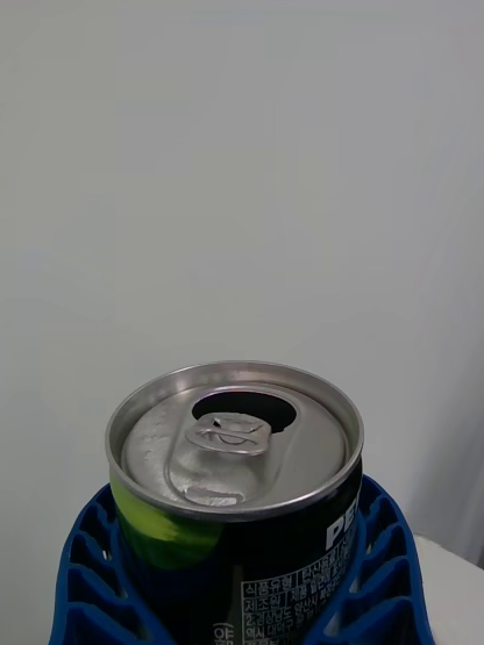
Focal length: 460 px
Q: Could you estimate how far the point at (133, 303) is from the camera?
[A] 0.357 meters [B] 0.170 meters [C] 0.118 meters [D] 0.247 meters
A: [D] 0.247 meters
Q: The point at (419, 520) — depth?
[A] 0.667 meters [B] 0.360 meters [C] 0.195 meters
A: [A] 0.667 meters
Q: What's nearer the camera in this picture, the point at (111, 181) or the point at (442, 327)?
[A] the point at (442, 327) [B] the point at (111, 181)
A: [B] the point at (111, 181)
